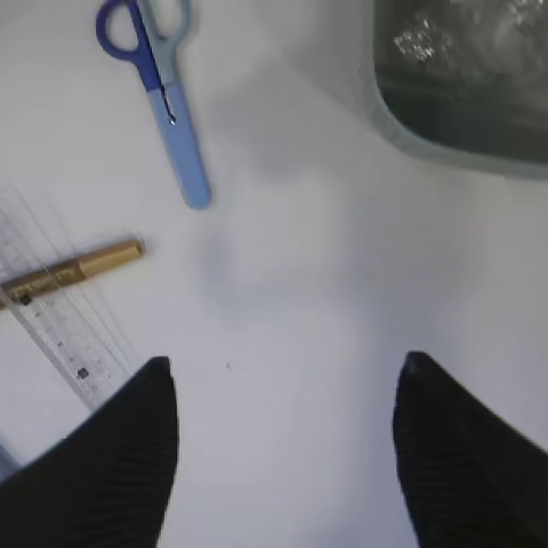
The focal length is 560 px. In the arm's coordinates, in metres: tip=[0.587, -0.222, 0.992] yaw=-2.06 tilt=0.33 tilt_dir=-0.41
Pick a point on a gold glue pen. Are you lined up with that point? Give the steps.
Gold glue pen: at (69, 273)
Going straight down, the gripper lands at: (285, 263)
Gap right in the image ≈ -0.119 m
Gap up in the image ≈ -0.003 m
Image right, in the arm's axes = (cos(yaw), sin(yaw)) = (cos(-2.06), sin(-2.06)) = (-0.470, -0.883)
Image up, in the arm's axes = (-sin(yaw), cos(yaw)) = (0.883, -0.470)
Move = gap right × image right + gap up × image up = -0.119 × (-0.470, -0.883) + (-0.003) × (0.883, -0.470) = (0.053, 0.106) m
New position = tip + move = (0.587, -0.222) + (0.053, 0.106) = (0.640, -0.116) m
Distance to move = √(0.053² + 0.106²) = 0.119 m
Lined up (within 0.02 m)? 0.119 ≥ 0.02, so no
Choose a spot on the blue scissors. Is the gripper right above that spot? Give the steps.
Blue scissors: at (154, 54)
Going straight down, the gripper lands at: (285, 263)
Gap right in the image ≈ -0.072 m
Gap up in the image ≈ 0.117 m
Image right, in the arm's axes = (cos(yaw), sin(yaw)) = (cos(-2.06), sin(-2.06)) = (-0.470, -0.883)
Image up, in the arm's axes = (-sin(yaw), cos(yaw)) = (0.883, -0.470)
Move = gap right × image right + gap up × image up = -0.072 × (-0.470, -0.883) + 0.117 × (0.883, -0.470) = (0.137, 0.009) m
New position = tip + move = (0.587, -0.222) + (0.137, 0.009) = (0.724, -0.213) m
Distance to move = √(0.137² + 0.009²) = 0.137 m
Lined up (within 0.02 m)? 0.137 ≥ 0.02, so no
